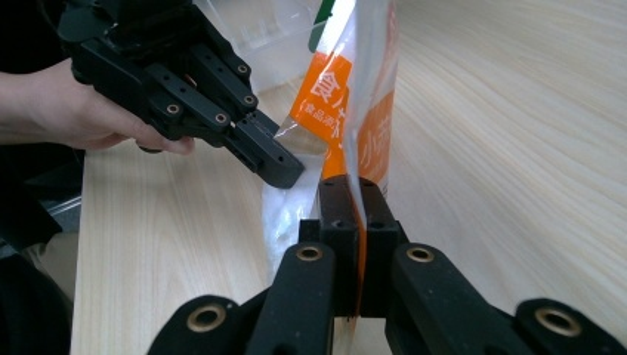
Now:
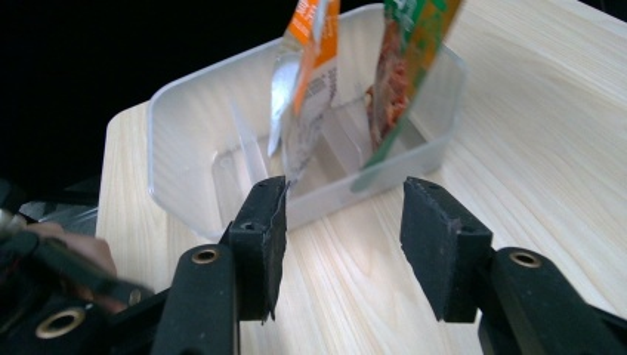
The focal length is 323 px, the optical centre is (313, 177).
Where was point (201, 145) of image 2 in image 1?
hidden
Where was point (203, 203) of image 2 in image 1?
hidden
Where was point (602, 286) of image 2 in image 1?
[496, 88]
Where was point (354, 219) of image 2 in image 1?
hidden
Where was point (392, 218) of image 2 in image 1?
hidden
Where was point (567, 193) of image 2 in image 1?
[474, 46]
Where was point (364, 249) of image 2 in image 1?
hidden
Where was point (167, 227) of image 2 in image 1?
hidden
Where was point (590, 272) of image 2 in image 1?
[489, 83]
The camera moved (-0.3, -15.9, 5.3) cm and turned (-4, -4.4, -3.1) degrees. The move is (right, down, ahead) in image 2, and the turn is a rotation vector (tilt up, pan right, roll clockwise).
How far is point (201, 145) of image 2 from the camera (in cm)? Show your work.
Match in image 1: hidden, so can't triangulate
Depth by eye: about 33.2 cm
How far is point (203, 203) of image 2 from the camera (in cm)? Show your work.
Match in image 1: hidden, so can't triangulate
Depth by eye: about 30.2 cm
